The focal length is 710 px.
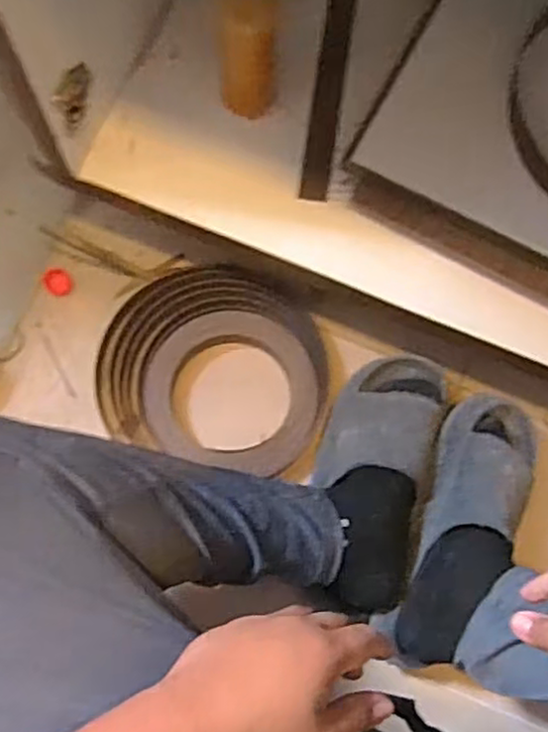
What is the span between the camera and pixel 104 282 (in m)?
0.82

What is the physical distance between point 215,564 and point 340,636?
0.18 meters

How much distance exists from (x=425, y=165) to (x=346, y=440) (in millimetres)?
266

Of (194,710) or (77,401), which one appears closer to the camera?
(194,710)

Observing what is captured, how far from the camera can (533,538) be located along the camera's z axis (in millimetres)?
744

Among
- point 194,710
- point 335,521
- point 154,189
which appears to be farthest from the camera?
point 154,189

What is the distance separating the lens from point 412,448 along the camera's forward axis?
68.8 centimetres

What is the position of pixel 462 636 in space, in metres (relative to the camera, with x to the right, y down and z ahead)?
(0.169, 0.244, 0.610)

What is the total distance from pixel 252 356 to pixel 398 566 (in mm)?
336

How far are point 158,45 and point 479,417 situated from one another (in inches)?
19.11

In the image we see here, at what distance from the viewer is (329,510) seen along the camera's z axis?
613mm

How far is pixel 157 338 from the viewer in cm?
75.7

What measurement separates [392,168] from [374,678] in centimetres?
49.3

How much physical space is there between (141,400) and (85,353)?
0.10m

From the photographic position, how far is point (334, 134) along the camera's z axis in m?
0.71

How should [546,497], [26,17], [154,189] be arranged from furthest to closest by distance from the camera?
[546,497]
[154,189]
[26,17]

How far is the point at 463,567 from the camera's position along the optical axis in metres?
0.63

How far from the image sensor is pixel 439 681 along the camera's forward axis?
2.248 ft

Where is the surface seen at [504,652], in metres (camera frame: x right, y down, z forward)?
(0.199, 0.248, 0.585)

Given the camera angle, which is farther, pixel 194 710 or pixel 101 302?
pixel 101 302

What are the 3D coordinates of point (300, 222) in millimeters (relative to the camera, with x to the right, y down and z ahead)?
(25, -130, 692)

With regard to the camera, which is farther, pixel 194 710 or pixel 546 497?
pixel 546 497

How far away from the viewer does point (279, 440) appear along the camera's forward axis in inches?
29.01
